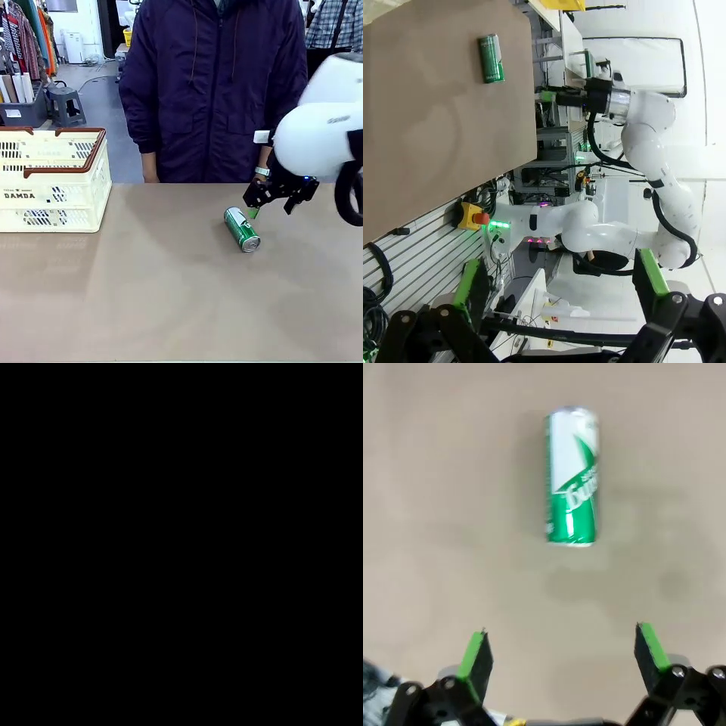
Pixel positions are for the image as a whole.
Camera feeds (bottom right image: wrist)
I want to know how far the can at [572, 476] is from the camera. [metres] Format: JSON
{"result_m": 0.241}
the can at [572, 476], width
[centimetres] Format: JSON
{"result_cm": 4.9}
